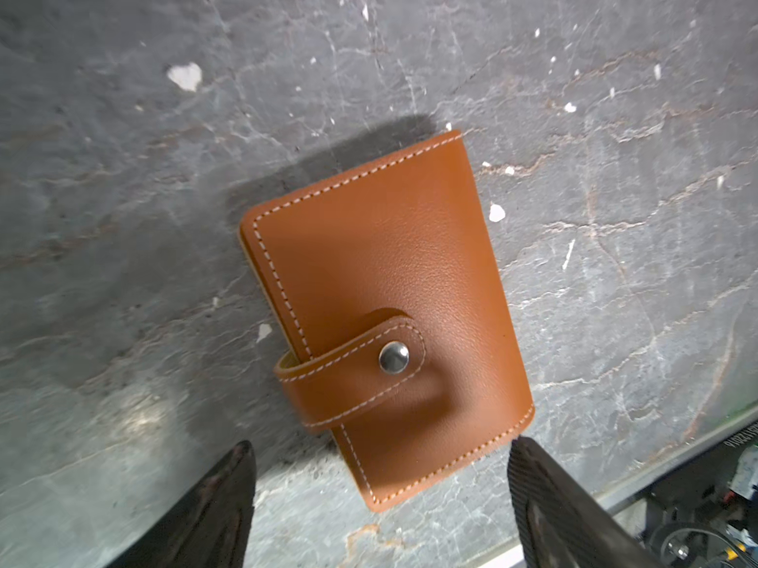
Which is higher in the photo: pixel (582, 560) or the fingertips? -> The fingertips
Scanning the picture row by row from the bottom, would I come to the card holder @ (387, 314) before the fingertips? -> No
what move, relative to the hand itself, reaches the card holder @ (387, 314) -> Right: 2 millimeters, then up: 31 millimeters, then forward: 27 millimeters
